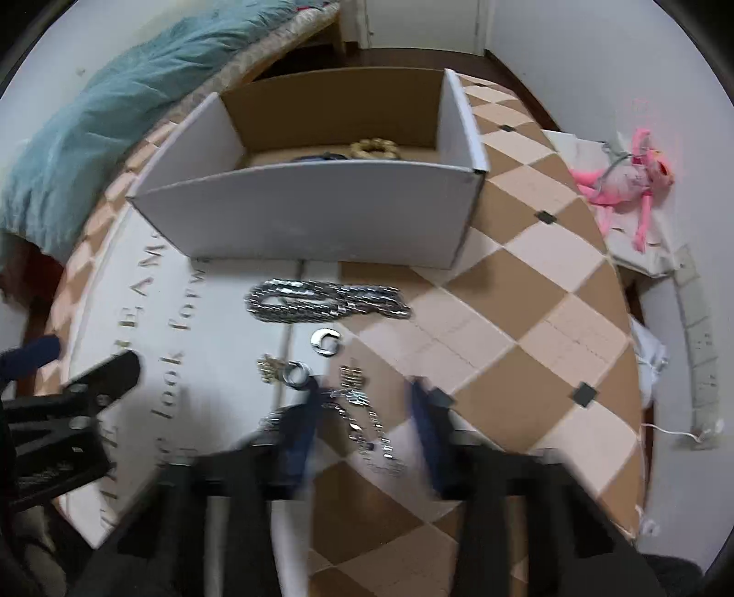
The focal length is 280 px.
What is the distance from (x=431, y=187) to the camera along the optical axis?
0.098 metres

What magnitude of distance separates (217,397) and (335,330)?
0.076 meters

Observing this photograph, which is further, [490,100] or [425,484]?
[490,100]

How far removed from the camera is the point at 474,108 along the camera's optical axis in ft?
0.732

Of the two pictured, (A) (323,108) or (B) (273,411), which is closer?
(B) (273,411)

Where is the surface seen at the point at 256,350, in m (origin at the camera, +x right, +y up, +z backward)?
(-0.058, -0.021, -0.144)

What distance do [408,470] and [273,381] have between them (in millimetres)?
79

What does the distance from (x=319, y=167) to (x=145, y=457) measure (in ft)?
0.632

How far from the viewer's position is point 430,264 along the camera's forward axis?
150 mm

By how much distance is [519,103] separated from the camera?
0.232 metres

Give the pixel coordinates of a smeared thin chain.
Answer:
(367, 432)

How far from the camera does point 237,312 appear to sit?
0.154 meters

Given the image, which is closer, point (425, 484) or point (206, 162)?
point (425, 484)

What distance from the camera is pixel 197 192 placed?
0.108m

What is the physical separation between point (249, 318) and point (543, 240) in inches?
7.43

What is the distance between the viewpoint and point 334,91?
15.7cm

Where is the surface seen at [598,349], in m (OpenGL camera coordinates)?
(0.134, -0.021, -0.120)

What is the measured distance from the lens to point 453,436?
8.1 centimetres
